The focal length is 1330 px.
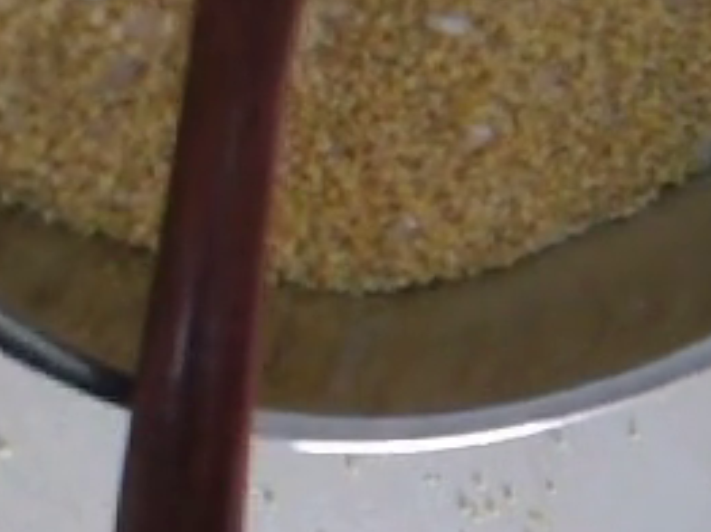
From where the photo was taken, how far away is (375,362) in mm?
135

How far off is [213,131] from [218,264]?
0.01 m

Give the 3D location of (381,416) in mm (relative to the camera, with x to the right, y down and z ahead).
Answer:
(3, 15, 132)

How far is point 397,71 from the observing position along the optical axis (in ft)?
0.45

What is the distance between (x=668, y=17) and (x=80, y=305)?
68 millimetres

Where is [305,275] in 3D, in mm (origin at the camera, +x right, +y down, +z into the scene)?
(-5, 1, 139)

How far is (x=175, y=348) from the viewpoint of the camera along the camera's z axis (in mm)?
102

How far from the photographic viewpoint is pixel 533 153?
14.3 centimetres

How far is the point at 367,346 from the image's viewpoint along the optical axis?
0.448 feet

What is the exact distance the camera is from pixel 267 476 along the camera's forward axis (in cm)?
19.8

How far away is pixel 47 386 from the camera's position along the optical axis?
0.17 m

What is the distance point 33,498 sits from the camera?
17.9 cm

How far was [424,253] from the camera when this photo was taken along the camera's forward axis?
0.14 metres

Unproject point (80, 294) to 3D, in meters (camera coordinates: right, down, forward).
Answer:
(-0.028, 0.003, 0.134)
